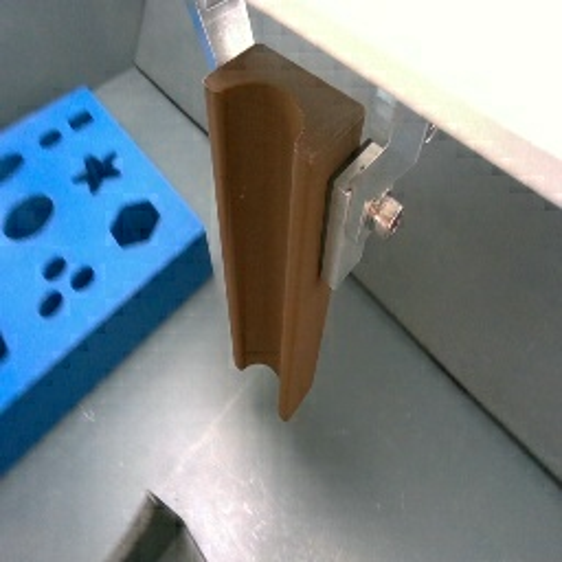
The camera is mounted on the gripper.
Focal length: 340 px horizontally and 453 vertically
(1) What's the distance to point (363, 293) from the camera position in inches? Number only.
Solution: 12.7
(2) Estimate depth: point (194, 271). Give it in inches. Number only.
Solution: 12.1
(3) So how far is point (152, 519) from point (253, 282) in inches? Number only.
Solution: 4.4
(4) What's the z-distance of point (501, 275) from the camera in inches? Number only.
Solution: 10.0
